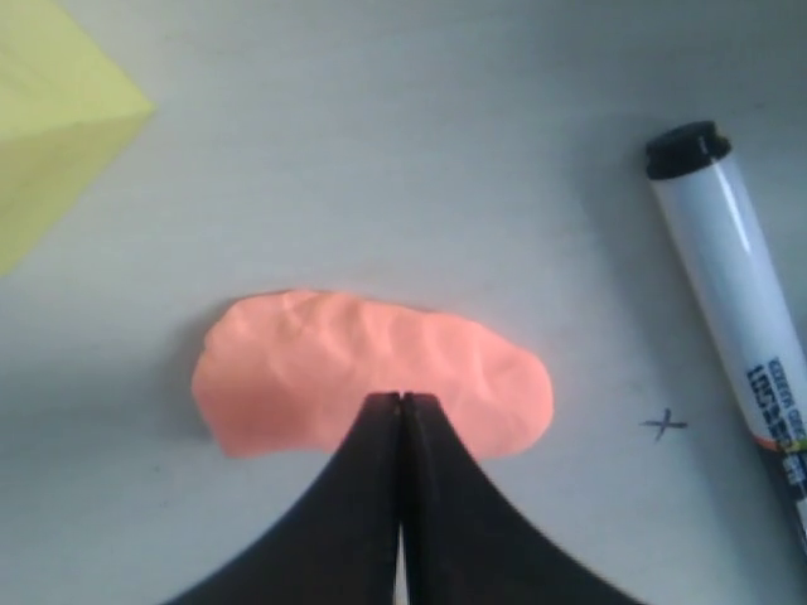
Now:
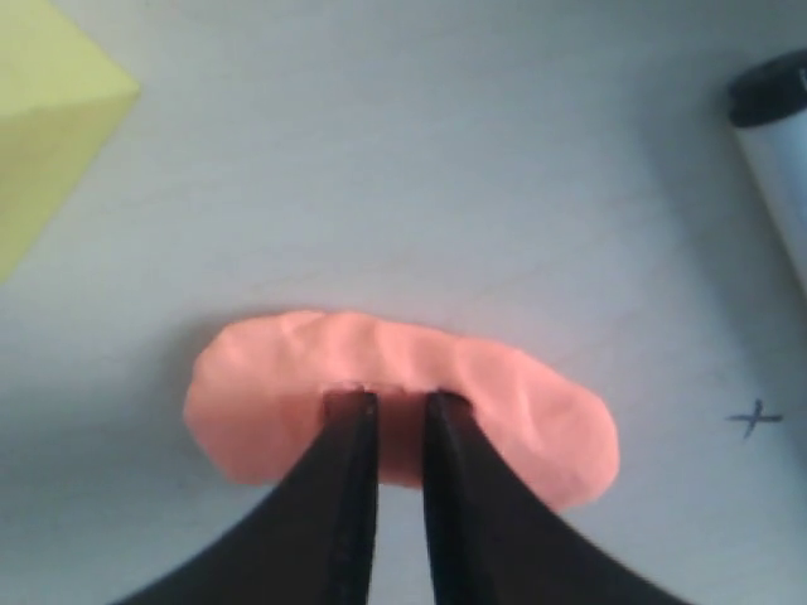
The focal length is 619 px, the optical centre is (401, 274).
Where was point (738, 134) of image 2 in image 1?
[653, 185]
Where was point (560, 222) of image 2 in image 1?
[508, 247]
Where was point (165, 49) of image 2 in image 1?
[179, 77]
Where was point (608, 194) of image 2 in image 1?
[549, 227]
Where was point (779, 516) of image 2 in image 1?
[684, 512]
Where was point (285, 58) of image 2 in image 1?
[284, 93]
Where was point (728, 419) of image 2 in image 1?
[642, 424]
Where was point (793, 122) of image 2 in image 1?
[695, 179]
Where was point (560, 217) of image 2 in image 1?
[509, 243]
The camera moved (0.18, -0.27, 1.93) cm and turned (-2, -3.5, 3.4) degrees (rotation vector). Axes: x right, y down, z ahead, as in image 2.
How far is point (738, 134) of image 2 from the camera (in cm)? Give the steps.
Same point in image 1: (653, 185)
Lens distortion: small
Corrected for the turn = (653, 185) rotated by (2, 3.5, -3.4) degrees = (693, 144)
Shift in x = 693 - 738 = -45 px
Pixels from centre = 693 - 401 = 292 px
Depth = (focal length * move right - pixels from centre * move ahead) / shift = (619 * 0.18 - 292 * 1.93) / (-45) = (111.42 - 563.56) / (-45) = -452.14 / (-45) = 10.0 cm
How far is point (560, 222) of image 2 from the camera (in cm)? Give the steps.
Same point in image 1: (508, 247)
Lens distortion: small
Corrected for the turn = (508, 247) rotated by (2, 3.5, -3.4) degrees = (545, 217)
Shift in x = 545 - 560 = -15 px
Pixels from centre = 545 - 401 = 144 px
Depth = (focal length * move right - pixels from centre * move ahead) / shift = (619 * 0.18 - 144 * 1.93) / (-15) = (111.42 - 277.92) / (-15) = -166.5 / (-15) = 11.1 cm
